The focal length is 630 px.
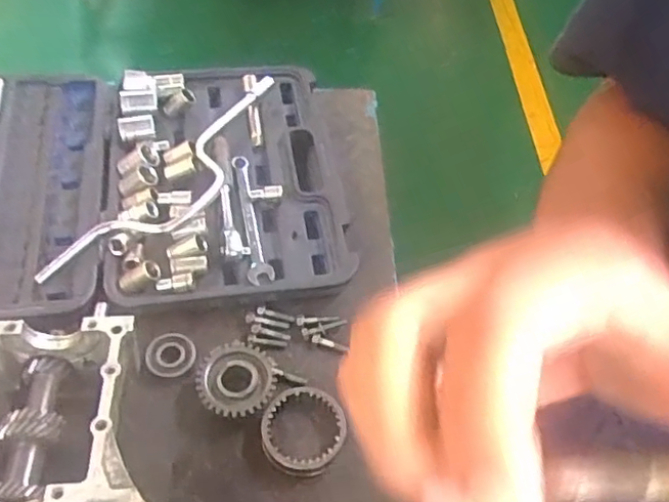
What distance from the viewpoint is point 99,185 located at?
78.8 centimetres

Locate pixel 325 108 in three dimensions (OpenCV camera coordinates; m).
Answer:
(-0.012, -0.200, 0.881)

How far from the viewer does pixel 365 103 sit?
92.8 centimetres

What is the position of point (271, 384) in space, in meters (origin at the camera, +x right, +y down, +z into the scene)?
(-0.063, 0.134, 0.628)

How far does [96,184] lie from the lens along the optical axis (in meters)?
0.79

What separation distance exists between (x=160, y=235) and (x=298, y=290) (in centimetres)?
16.5

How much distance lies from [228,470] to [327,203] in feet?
1.08

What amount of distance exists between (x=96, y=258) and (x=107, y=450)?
0.859 feet

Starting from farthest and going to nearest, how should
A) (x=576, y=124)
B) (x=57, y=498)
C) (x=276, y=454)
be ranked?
(x=276, y=454) > (x=57, y=498) > (x=576, y=124)

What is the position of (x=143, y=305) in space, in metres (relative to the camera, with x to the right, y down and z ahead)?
(-0.205, 0.059, 0.674)

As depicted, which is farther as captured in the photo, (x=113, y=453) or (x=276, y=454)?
(x=276, y=454)

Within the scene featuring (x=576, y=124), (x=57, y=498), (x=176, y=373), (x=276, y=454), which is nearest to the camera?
(x=576, y=124)

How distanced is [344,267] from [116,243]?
0.26 m

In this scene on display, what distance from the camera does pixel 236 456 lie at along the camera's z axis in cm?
61.9

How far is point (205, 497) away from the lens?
59.3 centimetres

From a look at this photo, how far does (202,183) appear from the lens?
77.0 cm

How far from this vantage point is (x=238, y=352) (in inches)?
25.50

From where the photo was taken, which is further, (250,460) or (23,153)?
(23,153)

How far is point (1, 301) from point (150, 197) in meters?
0.20

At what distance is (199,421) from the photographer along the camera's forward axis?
0.64m

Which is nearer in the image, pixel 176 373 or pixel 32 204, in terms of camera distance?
pixel 176 373

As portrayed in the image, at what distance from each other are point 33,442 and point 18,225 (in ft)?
1.03

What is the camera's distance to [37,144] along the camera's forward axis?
0.84 meters
